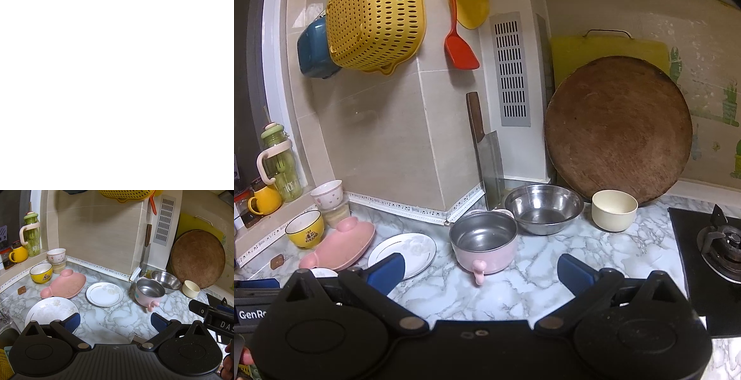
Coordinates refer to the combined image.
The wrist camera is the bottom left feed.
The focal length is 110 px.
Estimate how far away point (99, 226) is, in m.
0.414
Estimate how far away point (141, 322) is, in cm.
37.4
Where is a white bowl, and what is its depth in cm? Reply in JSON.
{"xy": [56, 255], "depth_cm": 48.3}
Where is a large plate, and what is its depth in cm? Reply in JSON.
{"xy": [51, 311], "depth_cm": 35.3}
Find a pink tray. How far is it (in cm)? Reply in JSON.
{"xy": [65, 285], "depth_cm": 48.4}
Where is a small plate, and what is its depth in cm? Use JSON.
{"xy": [104, 294], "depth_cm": 47.0}
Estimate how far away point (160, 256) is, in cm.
59.5
